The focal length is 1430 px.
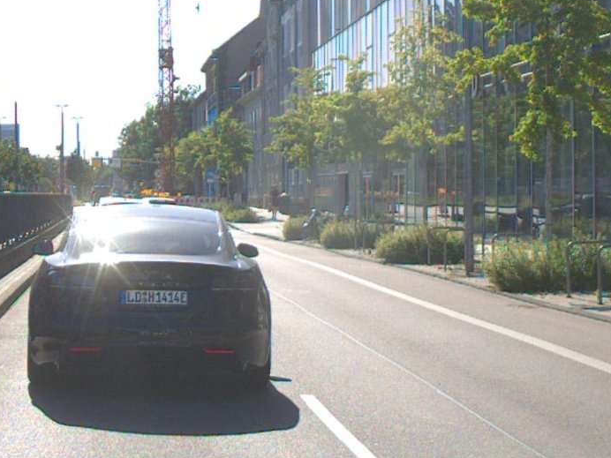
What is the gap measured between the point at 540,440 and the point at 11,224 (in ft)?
63.5

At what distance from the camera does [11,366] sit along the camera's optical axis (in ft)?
41.5

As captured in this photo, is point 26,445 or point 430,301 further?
point 430,301

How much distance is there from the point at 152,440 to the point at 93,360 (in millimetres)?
1460

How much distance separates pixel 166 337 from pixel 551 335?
7785 millimetres

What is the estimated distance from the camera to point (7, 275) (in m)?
23.5

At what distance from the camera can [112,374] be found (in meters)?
10.3

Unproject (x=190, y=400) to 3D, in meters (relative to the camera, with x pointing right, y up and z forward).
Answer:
(-0.88, -1.24, 10.86)

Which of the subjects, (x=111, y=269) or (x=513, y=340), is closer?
(x=111, y=269)

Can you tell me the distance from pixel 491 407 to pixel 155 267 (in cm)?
280

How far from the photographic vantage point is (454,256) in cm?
3510

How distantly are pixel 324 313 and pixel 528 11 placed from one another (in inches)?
331

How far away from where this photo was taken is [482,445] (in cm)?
931

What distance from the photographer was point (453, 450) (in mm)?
9127

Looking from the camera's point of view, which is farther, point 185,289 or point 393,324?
point 393,324

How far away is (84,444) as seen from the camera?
28.9ft

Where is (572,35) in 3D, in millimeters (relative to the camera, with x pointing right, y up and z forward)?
(4589, 3205, 25266)

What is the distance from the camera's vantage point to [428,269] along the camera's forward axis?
30993mm

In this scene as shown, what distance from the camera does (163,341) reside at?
10.4 m

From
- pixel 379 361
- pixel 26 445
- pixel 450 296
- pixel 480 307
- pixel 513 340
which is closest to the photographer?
pixel 26 445

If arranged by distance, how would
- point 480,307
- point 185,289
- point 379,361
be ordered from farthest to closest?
point 480,307
point 379,361
point 185,289

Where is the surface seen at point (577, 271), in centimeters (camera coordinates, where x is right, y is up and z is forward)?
(465, -68, 2530)

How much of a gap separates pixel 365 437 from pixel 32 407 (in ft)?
8.23
